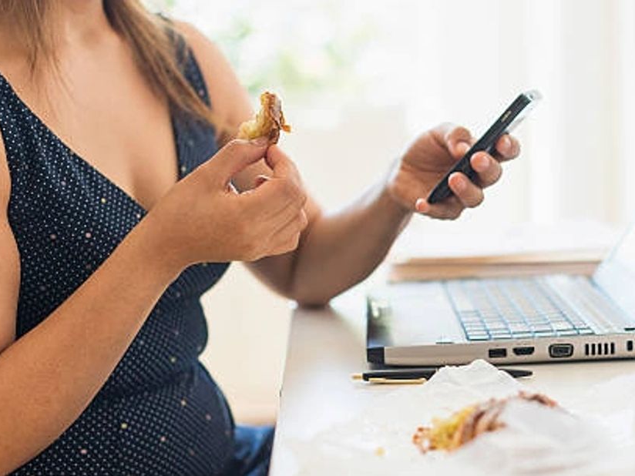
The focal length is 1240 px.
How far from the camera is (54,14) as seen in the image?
1.24 m

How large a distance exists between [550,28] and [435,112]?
316mm

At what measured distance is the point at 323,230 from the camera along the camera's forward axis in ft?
4.57

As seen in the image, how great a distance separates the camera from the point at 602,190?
2.61 metres

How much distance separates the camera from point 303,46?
9.48ft

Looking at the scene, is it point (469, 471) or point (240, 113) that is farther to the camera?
point (240, 113)

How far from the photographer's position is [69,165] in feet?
3.67

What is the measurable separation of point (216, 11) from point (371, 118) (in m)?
0.72

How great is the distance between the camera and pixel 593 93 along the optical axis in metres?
2.57

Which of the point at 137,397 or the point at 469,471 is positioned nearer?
the point at 469,471

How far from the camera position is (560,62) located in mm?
2566

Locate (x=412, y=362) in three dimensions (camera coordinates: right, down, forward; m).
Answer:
(0.08, 0.11, 1.06)

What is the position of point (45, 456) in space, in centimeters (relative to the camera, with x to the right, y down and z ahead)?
(-24, 19, 109)

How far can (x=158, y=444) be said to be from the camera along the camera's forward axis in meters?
1.15

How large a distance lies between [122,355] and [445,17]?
1.82 m

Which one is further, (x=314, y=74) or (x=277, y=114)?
(x=314, y=74)

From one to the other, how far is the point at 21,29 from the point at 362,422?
55 cm

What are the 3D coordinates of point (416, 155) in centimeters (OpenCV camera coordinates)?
(10, -9, 130)

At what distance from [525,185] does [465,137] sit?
1.51 metres

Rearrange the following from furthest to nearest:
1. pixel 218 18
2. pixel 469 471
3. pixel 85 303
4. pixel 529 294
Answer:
1. pixel 218 18
2. pixel 529 294
3. pixel 85 303
4. pixel 469 471

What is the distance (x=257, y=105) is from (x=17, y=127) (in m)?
1.73

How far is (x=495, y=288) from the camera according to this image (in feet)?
4.36

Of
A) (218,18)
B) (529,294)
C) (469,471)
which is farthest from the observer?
(218,18)
